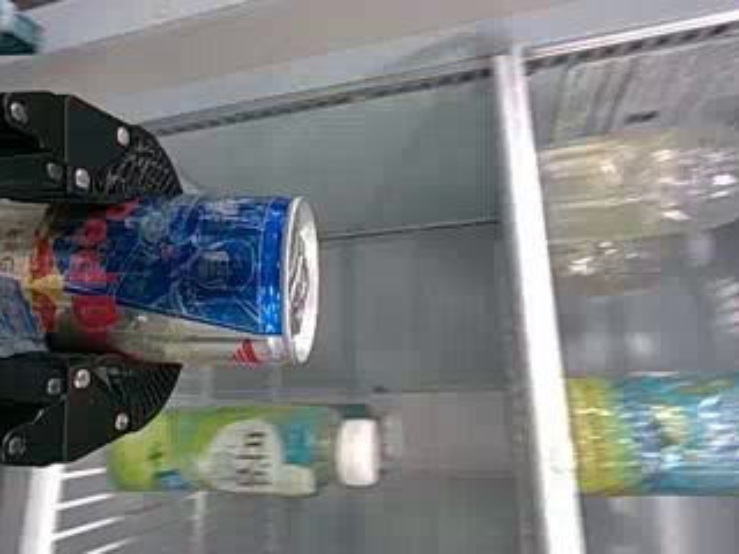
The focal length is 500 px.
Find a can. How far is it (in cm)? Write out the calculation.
Position in the image: (162, 280)
Endpoints: (120, 351), (124, 203)
Size in the image = sqrt((124 - 120)**2 + (351 - 203)**2) = 148 px
Physical size ~ 4.4 cm
Depth = focal length * physical size / size in the image = 500 * 4.4 / 148 = 14.9 cm
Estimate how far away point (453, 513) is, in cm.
53.8
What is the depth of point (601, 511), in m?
0.507
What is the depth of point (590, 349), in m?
0.551
